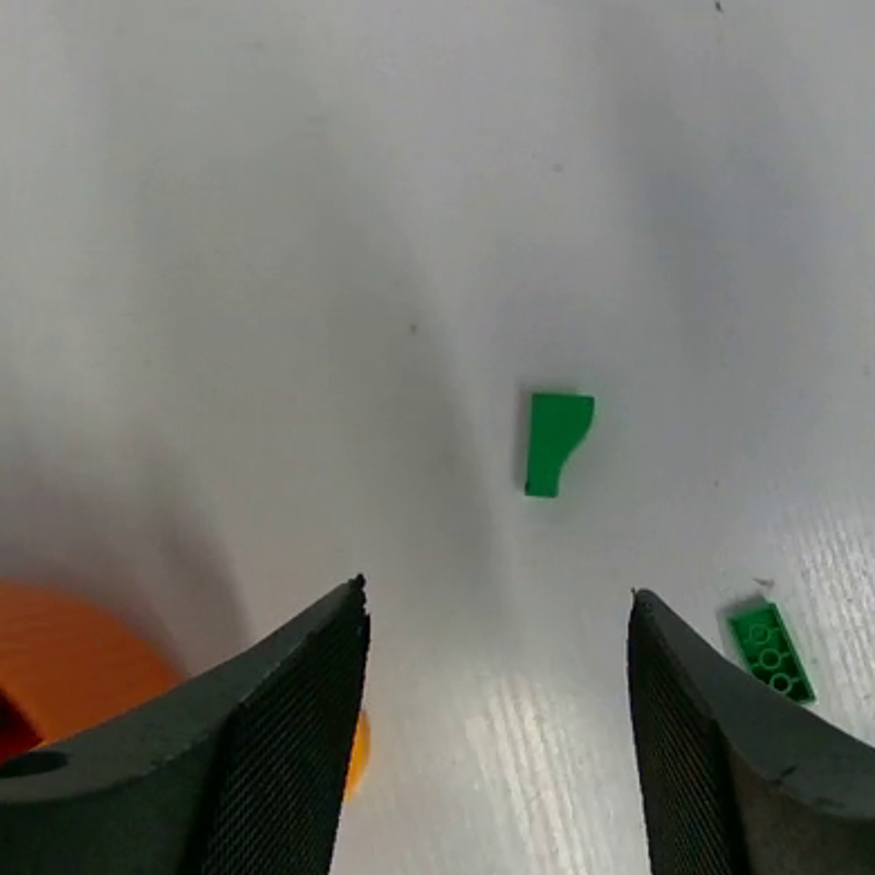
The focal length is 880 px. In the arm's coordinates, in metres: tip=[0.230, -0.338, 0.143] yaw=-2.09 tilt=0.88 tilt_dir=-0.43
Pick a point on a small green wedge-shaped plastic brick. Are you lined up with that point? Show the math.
Small green wedge-shaped plastic brick: at (557, 443)
Spot straight below the gripper: (555, 552)
Gap right in the image ≈ 0.001 m
Gap up in the image ≈ 0.034 m
Image right, in the arm's axes = (cos(yaw), sin(yaw)) = (cos(-2.09), sin(-2.09)) = (-0.496, -0.868)
Image up, in the arm's axes = (-sin(yaw), cos(yaw)) = (0.868, -0.496)
Move = gap right * image right + gap up * image up = 0.001 * (-0.496, -0.868) + 0.034 * (0.868, -0.496) = (0.029, -0.018) m
New position = tip + move = (0.230, -0.338) + (0.029, -0.018) = (0.259, -0.356) m
Length of the move = sqrt(0.029^2 + (-0.018)^2) = 0.034 m
Lined up (within 0.02 m)? 0.034 >= 0.02, so no
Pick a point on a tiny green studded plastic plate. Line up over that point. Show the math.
Tiny green studded plastic plate: at (772, 649)
Spot straight below the gripper: (555, 552)
Gap right in the image ≈ 0.068 m
Gap up in the image ≈ -0.028 m
Image right, in the arm's axes = (cos(yaw), sin(yaw)) = (cos(-2.09), sin(-2.09)) = (-0.496, -0.868)
Image up, in the arm's axes = (-sin(yaw), cos(yaw)) = (0.868, -0.496)
Move = gap right * image right + gap up * image up = 0.068 * (-0.496, -0.868) + (-0.028) * (0.868, -0.496) = (-0.058, -0.045) m
New position = tip + move = (0.230, -0.338) + (-0.058, -0.045) = (0.172, -0.383) m
Length of the move = sqrt((-0.058)^2 + (-0.045)^2) = 0.073 m
Lined up before moving (within 0.02 m)? 0.073 >= 0.02, so no
